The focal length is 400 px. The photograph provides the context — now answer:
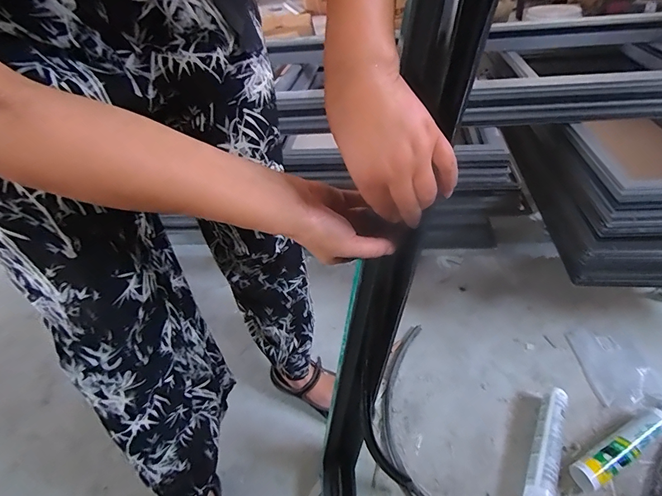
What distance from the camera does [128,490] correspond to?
0.886m

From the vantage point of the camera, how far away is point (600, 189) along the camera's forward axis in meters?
0.664

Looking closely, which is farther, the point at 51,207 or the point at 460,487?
the point at 460,487

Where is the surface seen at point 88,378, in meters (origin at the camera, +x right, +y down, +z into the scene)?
(-0.291, 0.157, 0.515)

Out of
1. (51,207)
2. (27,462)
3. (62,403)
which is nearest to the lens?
(51,207)

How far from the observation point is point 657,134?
1.133m

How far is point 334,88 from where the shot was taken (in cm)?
29.8

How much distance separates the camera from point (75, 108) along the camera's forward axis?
0.310 m

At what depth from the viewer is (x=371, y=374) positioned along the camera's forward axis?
54.2cm

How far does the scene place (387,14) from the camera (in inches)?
11.45

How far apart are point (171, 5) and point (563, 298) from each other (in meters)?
1.064

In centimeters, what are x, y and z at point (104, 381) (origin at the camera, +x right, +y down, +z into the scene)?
(-27.4, 16.2, 51.8)

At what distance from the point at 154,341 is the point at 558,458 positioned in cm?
71.0

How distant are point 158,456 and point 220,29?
0.582 metres

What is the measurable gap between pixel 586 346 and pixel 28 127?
106.9 cm

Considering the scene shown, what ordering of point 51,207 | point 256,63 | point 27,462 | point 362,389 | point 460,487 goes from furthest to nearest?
point 27,462
point 460,487
point 362,389
point 256,63
point 51,207

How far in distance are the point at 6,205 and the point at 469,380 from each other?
2.819 ft

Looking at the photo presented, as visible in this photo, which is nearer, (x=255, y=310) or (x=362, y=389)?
(x=362, y=389)

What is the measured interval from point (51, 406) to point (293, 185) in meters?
1.078

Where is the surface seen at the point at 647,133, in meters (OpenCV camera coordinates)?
(0.989, -0.356, 1.145)

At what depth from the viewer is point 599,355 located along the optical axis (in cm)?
87.5

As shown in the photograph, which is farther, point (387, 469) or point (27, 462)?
point (27, 462)

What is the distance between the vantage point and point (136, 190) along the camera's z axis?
1.057ft
